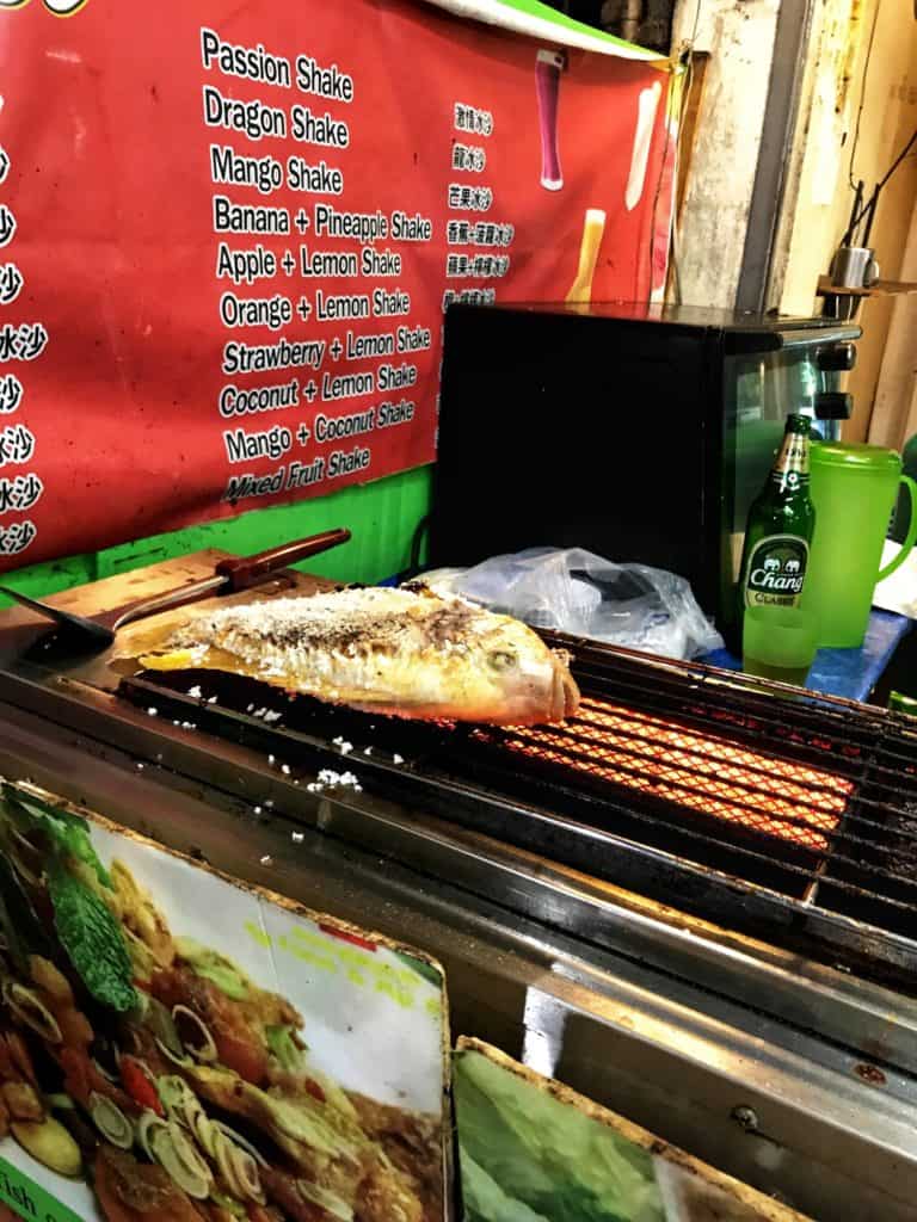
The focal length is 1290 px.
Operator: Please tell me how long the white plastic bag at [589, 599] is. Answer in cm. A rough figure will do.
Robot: 33 centimeters.
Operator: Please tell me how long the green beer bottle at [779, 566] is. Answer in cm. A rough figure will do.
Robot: 27 centimeters.
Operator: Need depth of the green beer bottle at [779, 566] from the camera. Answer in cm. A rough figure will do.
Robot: 134 centimeters.
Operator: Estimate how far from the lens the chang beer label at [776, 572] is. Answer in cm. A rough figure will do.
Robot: 134 centimeters.
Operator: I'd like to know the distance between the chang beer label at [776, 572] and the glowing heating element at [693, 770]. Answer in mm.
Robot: 488 millimeters.
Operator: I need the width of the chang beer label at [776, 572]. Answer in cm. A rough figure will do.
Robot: 8 centimeters.
